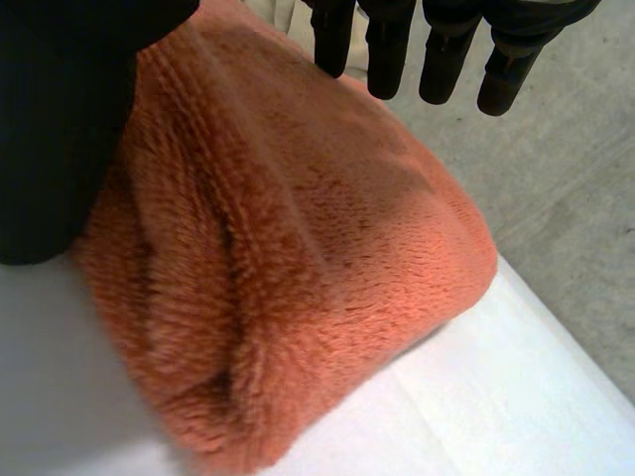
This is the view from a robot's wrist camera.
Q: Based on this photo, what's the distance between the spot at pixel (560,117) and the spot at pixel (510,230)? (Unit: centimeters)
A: 19
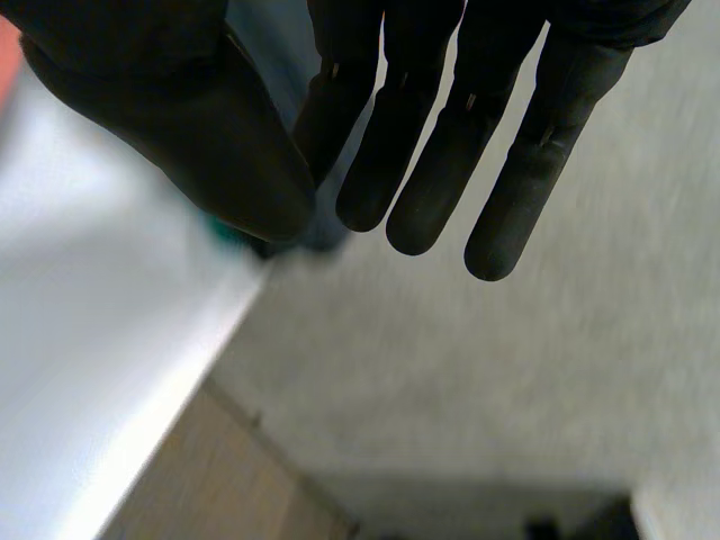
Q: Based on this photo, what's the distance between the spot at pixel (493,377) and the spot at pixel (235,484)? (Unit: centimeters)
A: 68
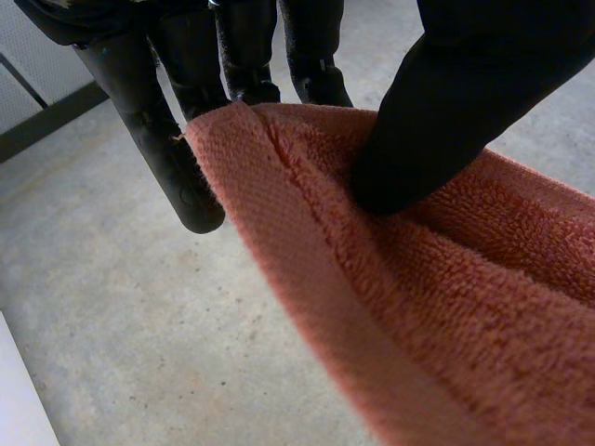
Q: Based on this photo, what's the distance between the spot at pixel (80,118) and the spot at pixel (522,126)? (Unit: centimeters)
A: 136
